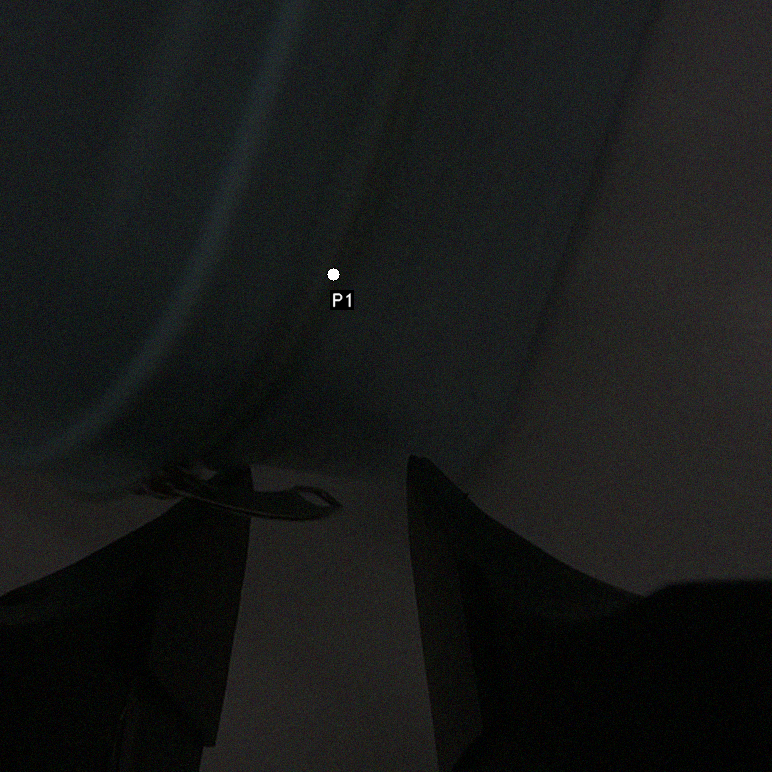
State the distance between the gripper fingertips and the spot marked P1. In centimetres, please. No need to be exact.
5

